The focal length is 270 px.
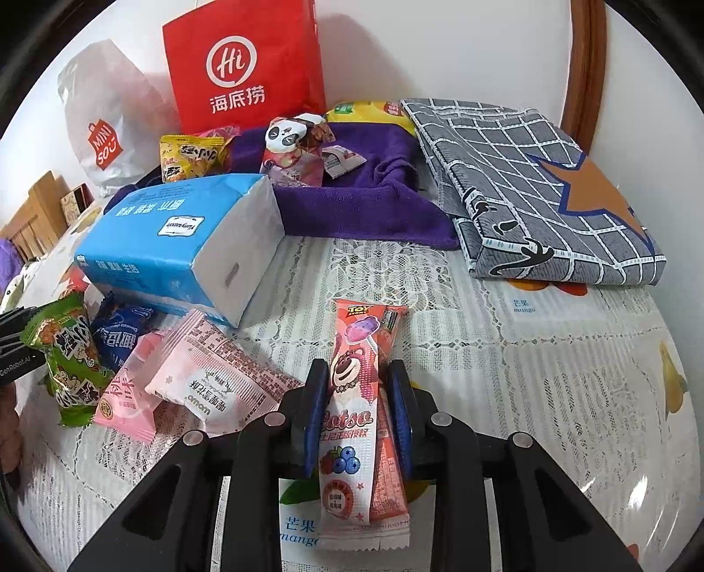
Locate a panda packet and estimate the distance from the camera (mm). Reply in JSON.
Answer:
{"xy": [291, 141], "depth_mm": 184}

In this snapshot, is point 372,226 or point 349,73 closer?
point 372,226

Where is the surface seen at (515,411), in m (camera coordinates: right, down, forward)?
(0.078, 0.055, 0.108)

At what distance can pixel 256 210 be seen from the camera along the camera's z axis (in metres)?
0.147

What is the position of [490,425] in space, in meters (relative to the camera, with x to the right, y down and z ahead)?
(0.062, 0.059, 0.105)

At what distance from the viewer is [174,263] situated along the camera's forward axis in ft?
0.336

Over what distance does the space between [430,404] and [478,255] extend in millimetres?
100

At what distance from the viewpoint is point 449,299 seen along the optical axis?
15.4cm

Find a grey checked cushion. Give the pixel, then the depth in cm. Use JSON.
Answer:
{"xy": [528, 185], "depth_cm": 21.3}

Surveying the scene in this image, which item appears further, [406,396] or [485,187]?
[485,187]

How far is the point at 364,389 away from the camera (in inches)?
3.72

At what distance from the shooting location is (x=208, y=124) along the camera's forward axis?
0.312 metres

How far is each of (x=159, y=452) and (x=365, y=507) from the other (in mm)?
105

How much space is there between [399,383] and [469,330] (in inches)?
2.64

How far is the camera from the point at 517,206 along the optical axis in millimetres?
167

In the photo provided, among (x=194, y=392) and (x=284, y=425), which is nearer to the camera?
(x=284, y=425)

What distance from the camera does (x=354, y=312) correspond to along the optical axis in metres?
0.125

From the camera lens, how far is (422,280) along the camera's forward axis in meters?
0.165

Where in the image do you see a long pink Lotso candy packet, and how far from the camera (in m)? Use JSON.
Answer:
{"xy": [354, 387], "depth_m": 0.096}

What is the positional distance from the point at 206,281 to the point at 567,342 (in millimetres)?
205
